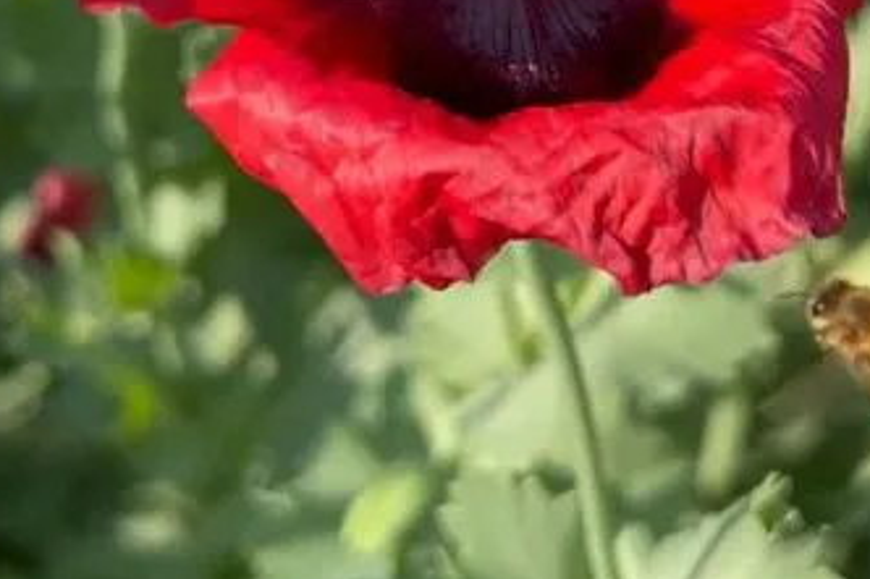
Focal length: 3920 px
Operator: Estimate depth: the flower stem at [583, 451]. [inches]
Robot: 14.5 in
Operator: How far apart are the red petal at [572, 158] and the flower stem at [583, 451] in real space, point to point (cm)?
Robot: 6.3 cm
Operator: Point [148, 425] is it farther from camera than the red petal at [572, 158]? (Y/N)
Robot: Y
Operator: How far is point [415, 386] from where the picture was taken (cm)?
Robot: 47.5 cm
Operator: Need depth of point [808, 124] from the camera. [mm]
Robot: 317 mm
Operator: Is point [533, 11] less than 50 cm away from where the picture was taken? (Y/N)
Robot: Y
